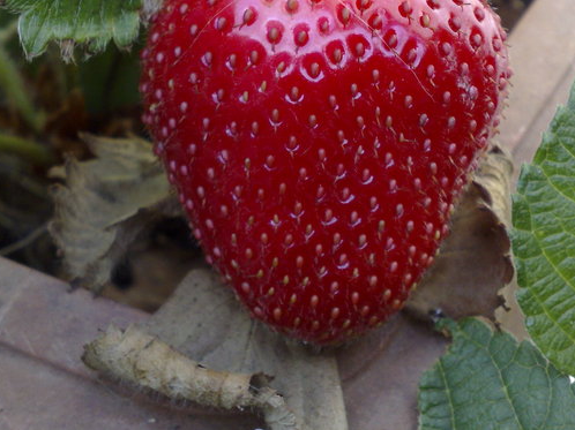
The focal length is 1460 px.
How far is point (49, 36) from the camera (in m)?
0.151
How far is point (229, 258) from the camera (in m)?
0.156
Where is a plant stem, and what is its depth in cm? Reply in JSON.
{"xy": [4, 72], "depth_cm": 20.1}
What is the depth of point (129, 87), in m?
0.201
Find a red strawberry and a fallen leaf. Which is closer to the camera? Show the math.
Red strawberry: at (321, 126), depth ≈ 14.7 cm
Fallen leaf: at (472, 249), depth ≈ 16.8 cm
Depths: 14.7 < 16.8
Closer to the camera: red strawberry
